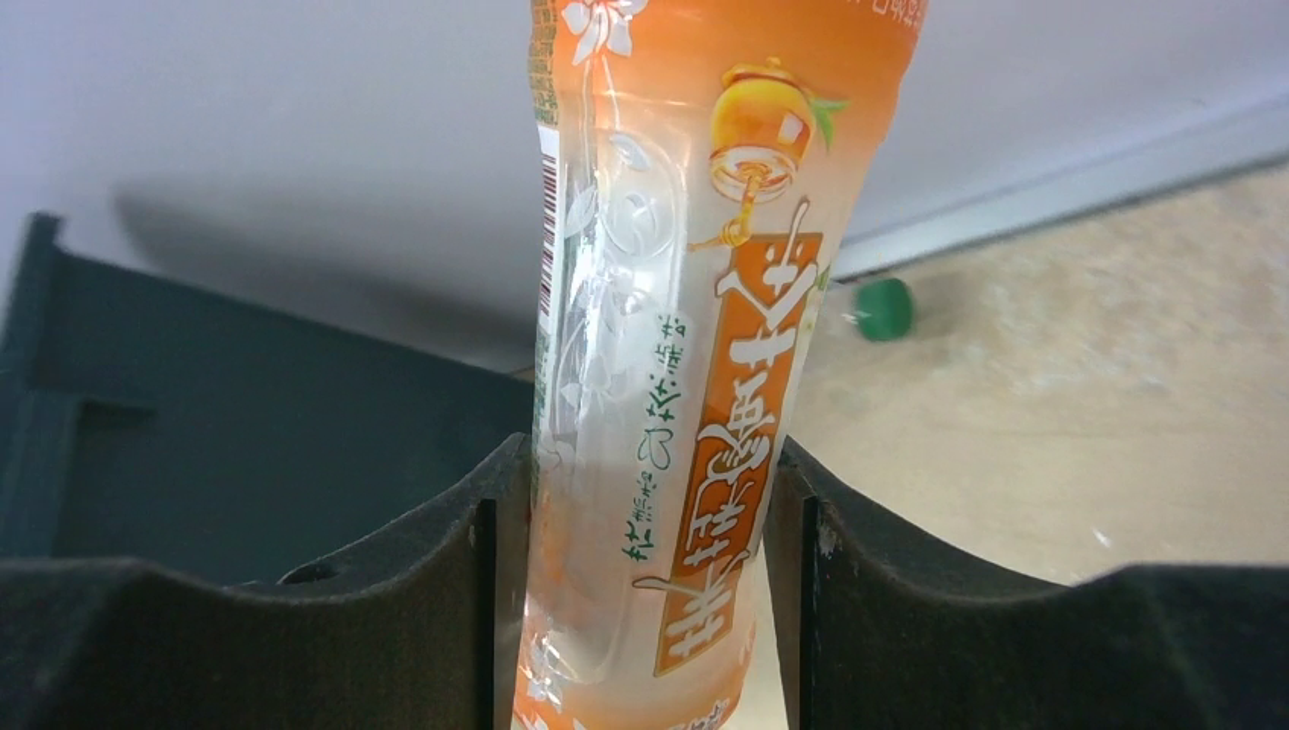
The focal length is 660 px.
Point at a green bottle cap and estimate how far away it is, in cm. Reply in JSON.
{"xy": [882, 307], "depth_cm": 31.6}
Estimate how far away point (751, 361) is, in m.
0.105
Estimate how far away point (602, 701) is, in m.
0.123
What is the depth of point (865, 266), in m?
0.388
